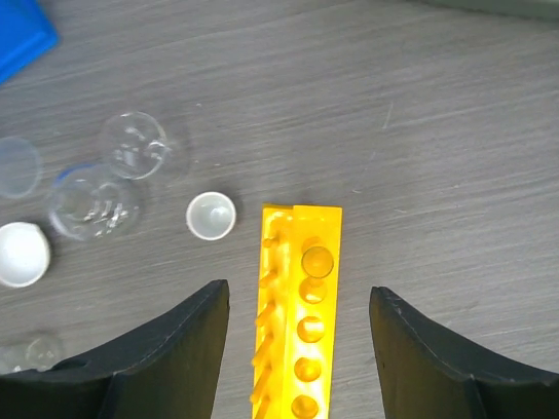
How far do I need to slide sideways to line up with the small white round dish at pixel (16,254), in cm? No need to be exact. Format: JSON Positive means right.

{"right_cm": -30}

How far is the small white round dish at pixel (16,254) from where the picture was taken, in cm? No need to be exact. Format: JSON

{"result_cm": 41}

